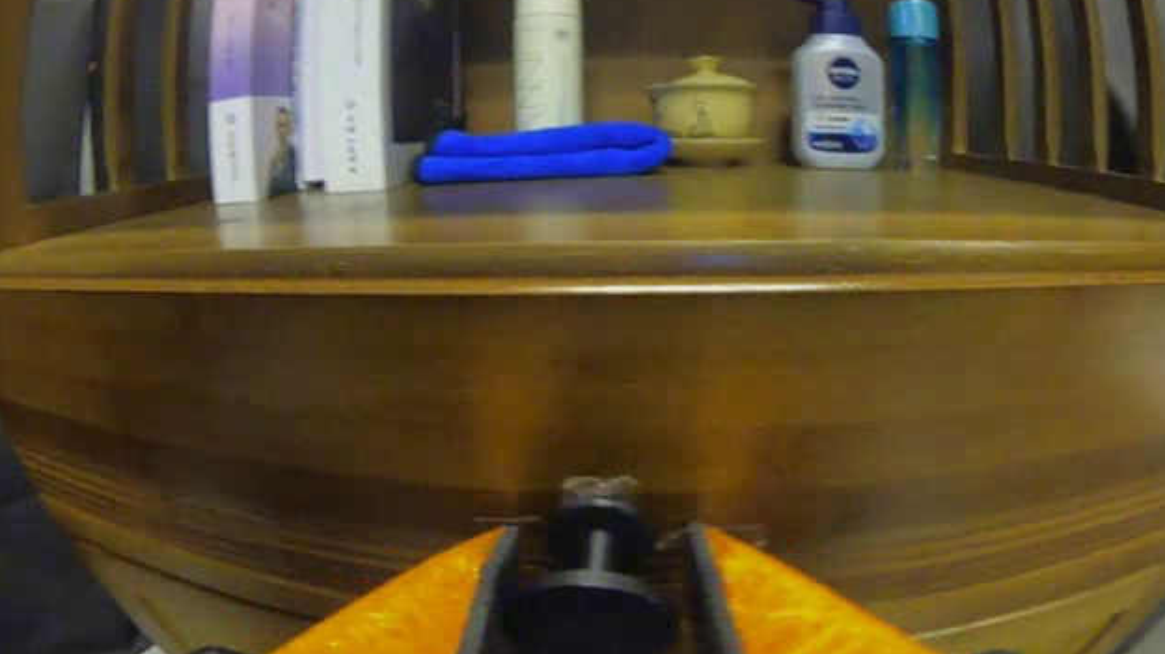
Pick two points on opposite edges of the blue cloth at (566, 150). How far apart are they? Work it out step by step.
Real size ≈ 13.2 cm
Edge pixels: (419, 158), (670, 146)
Size in pixels = √((670 − 419)² + (158 − 146)²) = 251 px
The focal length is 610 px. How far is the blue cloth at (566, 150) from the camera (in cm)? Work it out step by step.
Distance = focal length × real size ÷ size in pixels = 610 × 13.2 ÷ 251 = 32.1 cm
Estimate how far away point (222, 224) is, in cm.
18.8
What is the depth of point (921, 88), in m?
0.354
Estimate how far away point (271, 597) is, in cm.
15.3
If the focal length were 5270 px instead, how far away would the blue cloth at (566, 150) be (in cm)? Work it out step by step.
Distance = focal length × real size ÷ size in pixels = 5270 × 13.2 ÷ 251 = 277.1 cm
